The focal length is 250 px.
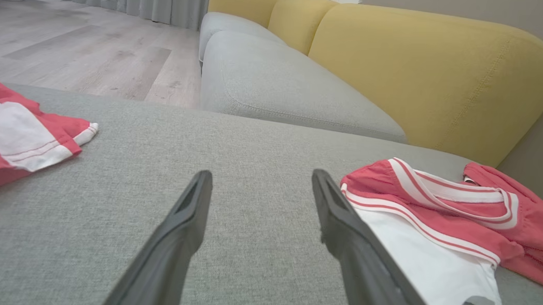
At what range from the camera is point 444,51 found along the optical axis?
73.4cm

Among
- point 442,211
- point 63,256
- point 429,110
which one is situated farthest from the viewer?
point 429,110

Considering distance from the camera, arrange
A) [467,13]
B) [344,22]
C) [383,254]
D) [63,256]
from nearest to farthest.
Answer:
1. [383,254]
2. [63,256]
3. [467,13]
4. [344,22]

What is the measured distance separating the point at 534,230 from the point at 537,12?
3.051ft

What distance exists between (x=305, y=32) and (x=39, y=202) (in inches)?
68.16

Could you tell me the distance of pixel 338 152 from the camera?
14.26 inches

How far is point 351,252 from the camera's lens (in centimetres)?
7.1

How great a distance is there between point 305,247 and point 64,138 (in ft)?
0.711

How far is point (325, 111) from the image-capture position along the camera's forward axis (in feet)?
2.129

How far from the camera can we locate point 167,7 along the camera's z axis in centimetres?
299.2

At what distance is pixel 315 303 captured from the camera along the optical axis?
0.161 metres

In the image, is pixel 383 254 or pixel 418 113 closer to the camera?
pixel 383 254

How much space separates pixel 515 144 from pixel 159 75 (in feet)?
5.377

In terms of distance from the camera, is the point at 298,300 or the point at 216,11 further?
the point at 216,11

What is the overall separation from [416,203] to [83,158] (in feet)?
1.064

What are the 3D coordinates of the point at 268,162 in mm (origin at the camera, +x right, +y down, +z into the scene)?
(-3, 12, 281)

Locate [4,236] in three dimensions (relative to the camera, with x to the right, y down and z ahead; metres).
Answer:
(-0.158, 0.050, 0.135)

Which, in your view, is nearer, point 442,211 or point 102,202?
point 102,202

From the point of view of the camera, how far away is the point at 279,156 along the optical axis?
0.303 m

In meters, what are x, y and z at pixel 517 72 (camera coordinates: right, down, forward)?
(0.605, -0.198, 0.623)

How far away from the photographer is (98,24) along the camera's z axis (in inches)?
84.76

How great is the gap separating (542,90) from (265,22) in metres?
2.307

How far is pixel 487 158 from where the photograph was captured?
76.9 centimetres
